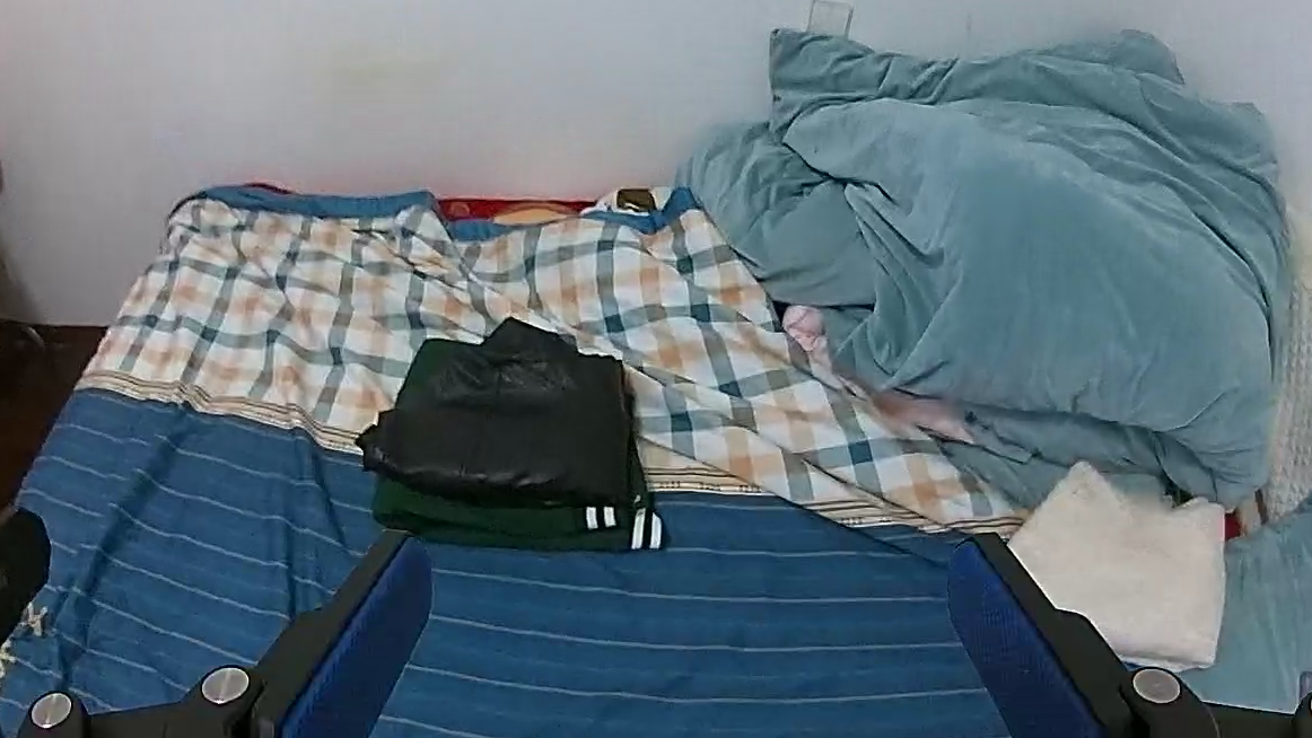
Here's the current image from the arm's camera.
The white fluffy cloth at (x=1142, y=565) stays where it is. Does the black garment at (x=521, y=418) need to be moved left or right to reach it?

right

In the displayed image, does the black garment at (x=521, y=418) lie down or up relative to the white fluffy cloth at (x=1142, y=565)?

up

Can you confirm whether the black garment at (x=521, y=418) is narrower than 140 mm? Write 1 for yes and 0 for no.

0

